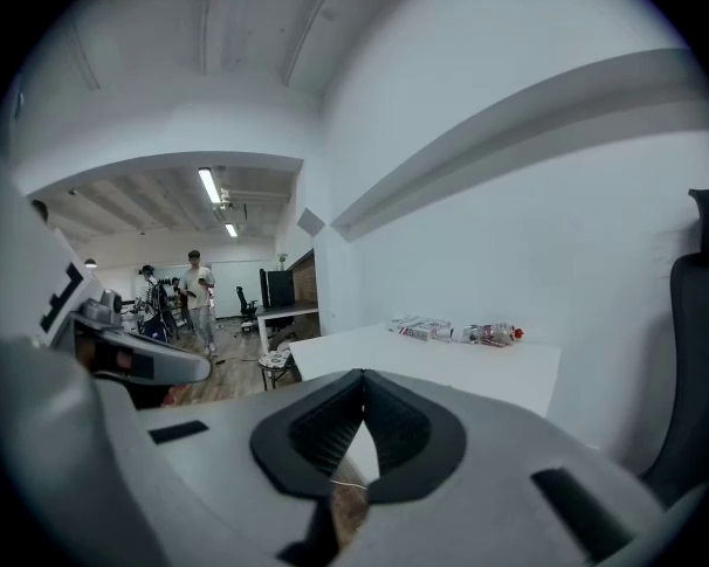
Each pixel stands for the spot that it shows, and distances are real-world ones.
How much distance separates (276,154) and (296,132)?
346mm

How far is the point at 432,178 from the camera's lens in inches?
27.09

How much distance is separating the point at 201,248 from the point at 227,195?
2806 mm

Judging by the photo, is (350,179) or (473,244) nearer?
(473,244)

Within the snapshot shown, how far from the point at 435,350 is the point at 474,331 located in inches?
5.96

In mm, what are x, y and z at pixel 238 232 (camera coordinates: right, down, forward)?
(-3641, -1601, 4842)

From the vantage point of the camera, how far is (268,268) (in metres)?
5.160

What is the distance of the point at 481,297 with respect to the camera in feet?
1.844

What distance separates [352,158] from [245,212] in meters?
4.058

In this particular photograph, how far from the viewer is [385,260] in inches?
41.43

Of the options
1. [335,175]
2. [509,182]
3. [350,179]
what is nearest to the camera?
[509,182]

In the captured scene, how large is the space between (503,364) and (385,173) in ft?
2.833

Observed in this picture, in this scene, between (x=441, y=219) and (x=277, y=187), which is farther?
(x=277, y=187)

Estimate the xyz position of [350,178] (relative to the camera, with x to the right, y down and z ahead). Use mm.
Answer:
(-30, -677, 1031)

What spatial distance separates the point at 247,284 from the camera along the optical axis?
4928 mm

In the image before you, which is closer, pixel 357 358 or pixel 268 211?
pixel 357 358

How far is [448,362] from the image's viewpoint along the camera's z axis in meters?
0.427

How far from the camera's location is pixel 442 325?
0.664m

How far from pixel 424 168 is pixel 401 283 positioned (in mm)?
585

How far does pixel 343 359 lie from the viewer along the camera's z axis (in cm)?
54.3

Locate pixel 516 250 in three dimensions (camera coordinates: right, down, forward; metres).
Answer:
(0.520, -0.106, 0.436)

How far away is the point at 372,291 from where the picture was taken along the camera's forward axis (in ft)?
3.964

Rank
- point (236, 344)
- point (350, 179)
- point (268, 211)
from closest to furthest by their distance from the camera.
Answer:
point (350, 179) → point (236, 344) → point (268, 211)
